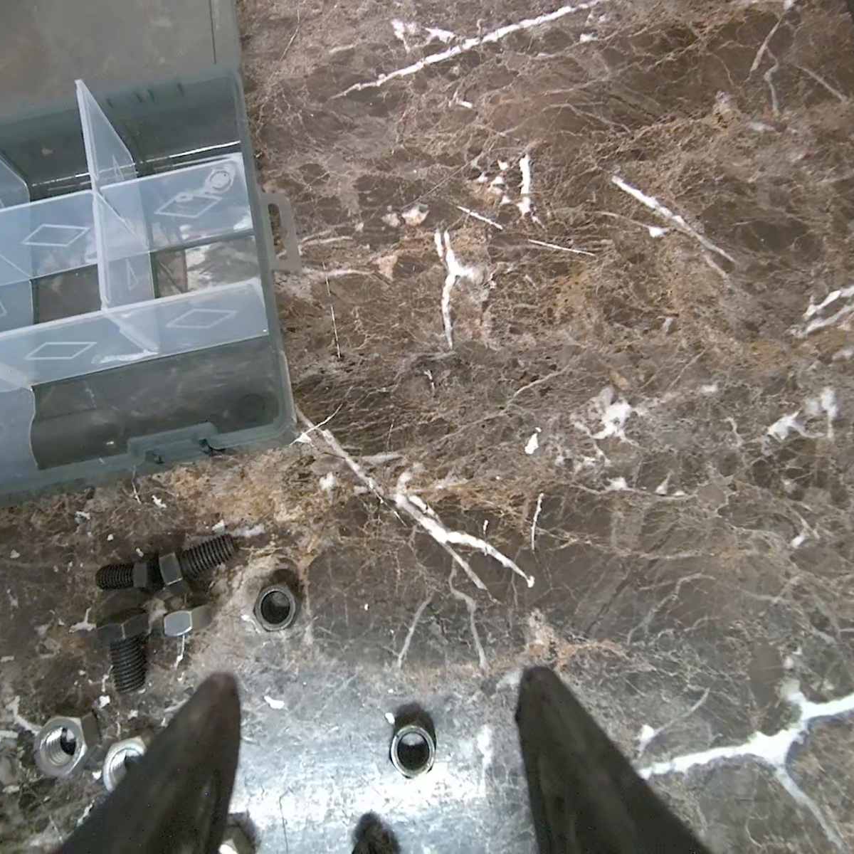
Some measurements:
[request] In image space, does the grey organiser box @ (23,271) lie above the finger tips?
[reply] yes
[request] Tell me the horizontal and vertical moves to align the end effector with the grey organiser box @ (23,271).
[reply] left 0.212 m / up 0.037 m
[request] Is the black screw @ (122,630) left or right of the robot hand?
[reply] left
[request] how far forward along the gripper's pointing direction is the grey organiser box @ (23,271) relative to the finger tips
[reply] 0.225 m
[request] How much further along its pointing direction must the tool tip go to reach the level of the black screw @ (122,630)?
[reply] 0.099 m
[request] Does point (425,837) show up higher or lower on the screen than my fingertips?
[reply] lower
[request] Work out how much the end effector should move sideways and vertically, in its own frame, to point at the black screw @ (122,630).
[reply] left 0.122 m / down 0.094 m
